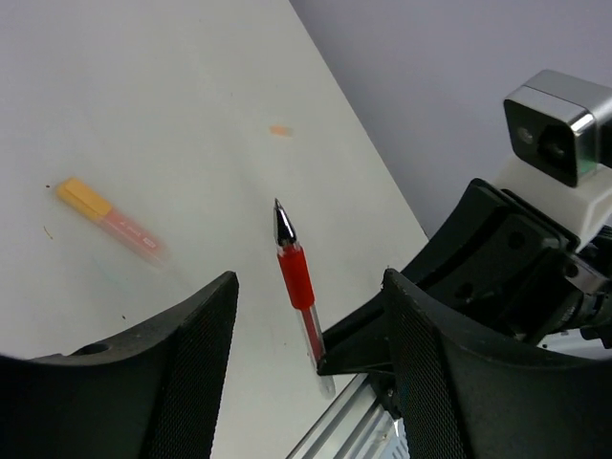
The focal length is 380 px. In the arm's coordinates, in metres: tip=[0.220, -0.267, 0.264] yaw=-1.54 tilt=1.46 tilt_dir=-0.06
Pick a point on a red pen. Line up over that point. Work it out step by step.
Red pen: at (295, 273)
Spot straight below the gripper: (307, 277)
Error right in the picture ~ -0.007 m
Error up in the picture ~ -0.001 m
Picture right, in the arm's axes = (cos(yaw), sin(yaw)) = (cos(-1.54), sin(-1.54)) = (0.031, -1.000)
Picture up, in the arm's axes = (-sin(yaw), cos(yaw)) = (1.000, 0.031)
Move = error right * picture right + error up * picture up = -0.007 * (0.031, -1.000) + (-0.001) * (1.000, 0.031) = (-0.001, 0.007) m
Target = tip + move = (0.220, -0.267) + (-0.001, 0.007) = (0.219, -0.260) m
Distance to move = sqrt((-0.001)**2 + 0.007**2) = 0.007 m
Lined up before moving (within 0.02 m)? 0.007 < 0.02, so yes
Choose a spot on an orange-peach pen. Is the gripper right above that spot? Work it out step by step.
Orange-peach pen: at (108, 215)
Spot straight below the gripper: (307, 277)
Error right in the picture ~ -0.052 m
Error up in the picture ~ 0.134 m
Picture right, in the arm's axes = (cos(yaw), sin(yaw)) = (cos(-1.54), sin(-1.54)) = (0.031, -1.000)
Picture up, in the arm's axes = (-sin(yaw), cos(yaw)) = (1.000, 0.031)
Move = error right * picture right + error up * picture up = -0.052 * (0.031, -1.000) + 0.134 * (1.000, 0.031) = (0.132, 0.056) m
Target = tip + move = (0.220, -0.267) + (0.132, 0.056) = (0.352, -0.211) m
Distance to move = sqrt(0.132**2 + 0.056**2) = 0.143 m
Lined up (within 0.02 m)? 0.143 >= 0.02, so no
